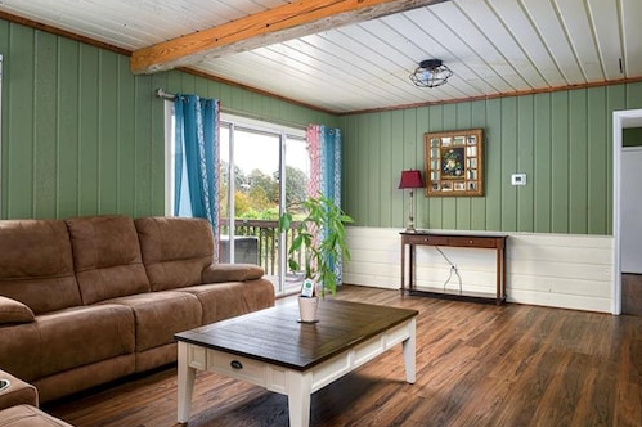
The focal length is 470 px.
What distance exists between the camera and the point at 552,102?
556 centimetres

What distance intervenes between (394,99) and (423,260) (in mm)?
2112

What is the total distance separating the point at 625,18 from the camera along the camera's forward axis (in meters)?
3.42

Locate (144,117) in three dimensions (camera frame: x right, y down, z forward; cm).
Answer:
(-157, -85, 409)

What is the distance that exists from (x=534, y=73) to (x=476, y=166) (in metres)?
1.37

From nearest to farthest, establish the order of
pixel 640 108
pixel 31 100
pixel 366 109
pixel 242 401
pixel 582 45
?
pixel 242 401 → pixel 31 100 → pixel 582 45 → pixel 640 108 → pixel 366 109

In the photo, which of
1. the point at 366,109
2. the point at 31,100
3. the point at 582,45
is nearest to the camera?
the point at 31,100

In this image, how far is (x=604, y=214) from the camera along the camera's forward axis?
5.30 m

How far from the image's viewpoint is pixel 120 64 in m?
3.87

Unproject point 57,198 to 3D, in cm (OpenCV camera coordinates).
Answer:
(-199, -11, 343)

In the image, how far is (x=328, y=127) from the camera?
6.64 meters

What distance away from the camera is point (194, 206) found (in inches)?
172

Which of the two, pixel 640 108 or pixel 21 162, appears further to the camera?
pixel 640 108

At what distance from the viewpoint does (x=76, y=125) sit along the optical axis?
11.6 ft

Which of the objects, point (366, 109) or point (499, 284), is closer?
point (499, 284)

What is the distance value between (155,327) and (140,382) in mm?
355

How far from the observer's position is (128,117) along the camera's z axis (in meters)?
3.94

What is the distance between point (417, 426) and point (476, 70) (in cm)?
345

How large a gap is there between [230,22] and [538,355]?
339 cm

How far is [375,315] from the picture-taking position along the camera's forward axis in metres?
3.03

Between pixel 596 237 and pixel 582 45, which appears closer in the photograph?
pixel 582 45

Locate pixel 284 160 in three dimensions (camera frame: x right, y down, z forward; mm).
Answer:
(-460, -673, 5913)

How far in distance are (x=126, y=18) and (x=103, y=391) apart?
2.49 meters
